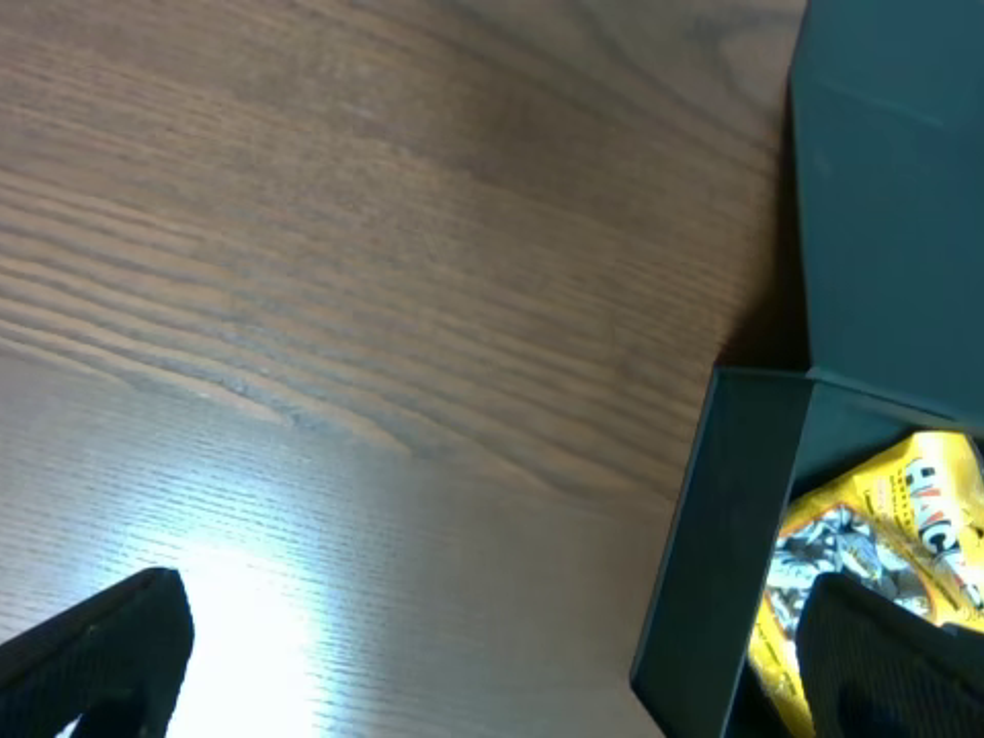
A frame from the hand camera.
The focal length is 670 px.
How much further along its pointing direction must the tool tip go to reach the level of the yellow packet seen at column 900, row 525? Report lengths in mm. A rough figure will do. 200
